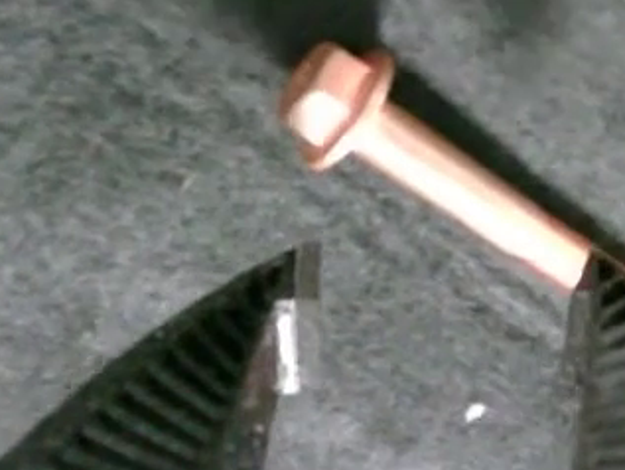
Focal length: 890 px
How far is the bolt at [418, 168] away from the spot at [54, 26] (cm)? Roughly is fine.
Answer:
About 6 centimetres
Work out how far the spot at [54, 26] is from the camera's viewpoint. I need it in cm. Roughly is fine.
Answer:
About 15 centimetres
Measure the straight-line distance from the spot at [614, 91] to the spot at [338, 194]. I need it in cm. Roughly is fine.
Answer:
About 5 centimetres
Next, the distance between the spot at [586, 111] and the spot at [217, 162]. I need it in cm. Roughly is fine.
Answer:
About 6 centimetres
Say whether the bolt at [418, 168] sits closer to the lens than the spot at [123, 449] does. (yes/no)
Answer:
No
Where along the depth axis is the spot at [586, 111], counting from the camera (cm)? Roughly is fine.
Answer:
About 15 centimetres
